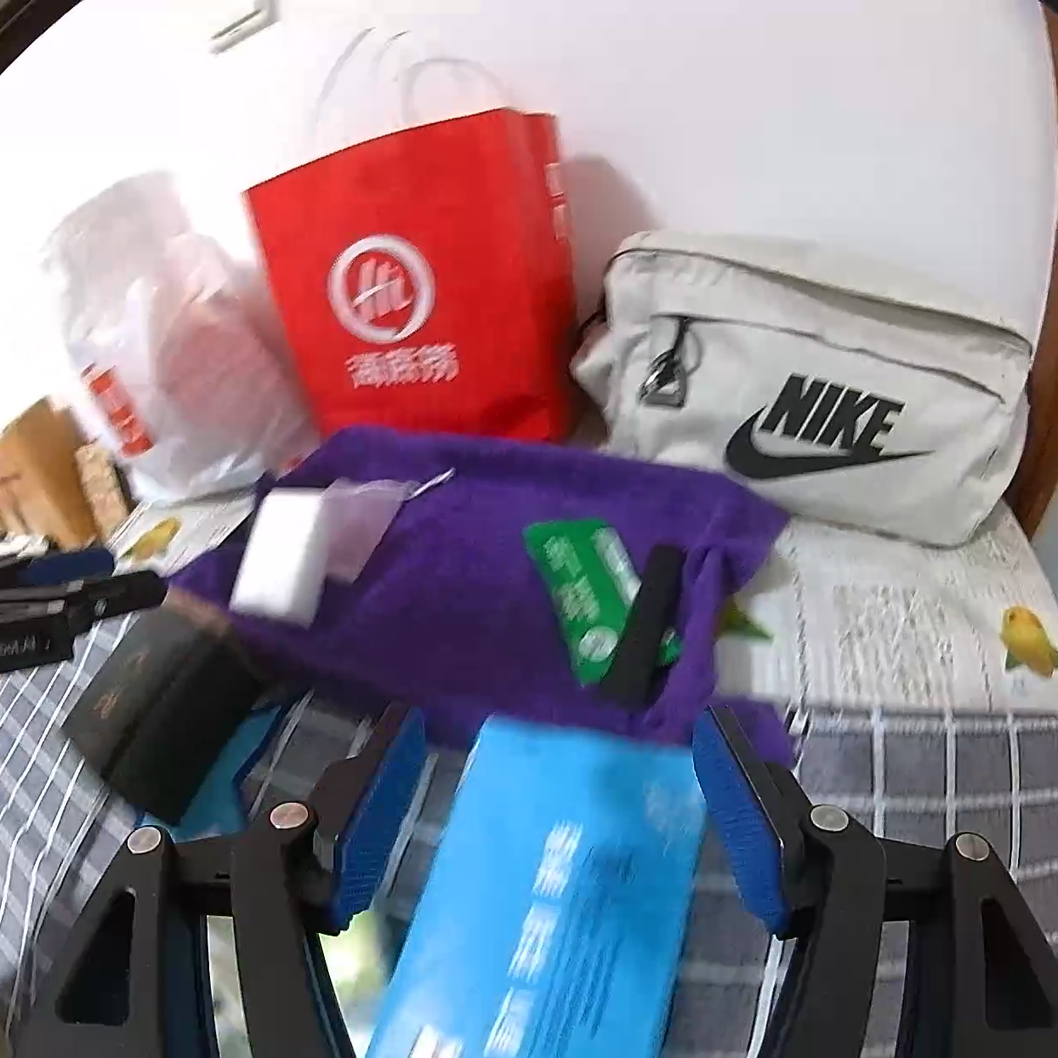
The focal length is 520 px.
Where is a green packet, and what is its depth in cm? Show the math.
Pixel: (583, 562)
Opposite edges: (555, 607), (637, 576)
Size in the image = sqrt((637 - 555)^2 + (607 - 576)^2) = 88 px
Actual size ≈ 5.2 cm
Depth = focal length * actual size / size in the image = 520 * 5.2 / 88 = 30.7 cm
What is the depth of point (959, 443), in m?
0.267
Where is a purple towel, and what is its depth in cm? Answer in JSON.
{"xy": [446, 623], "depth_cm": 29.6}
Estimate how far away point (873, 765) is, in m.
0.201
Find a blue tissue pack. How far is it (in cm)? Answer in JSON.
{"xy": [540, 958], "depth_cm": 12.6}
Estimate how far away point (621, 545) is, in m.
0.326
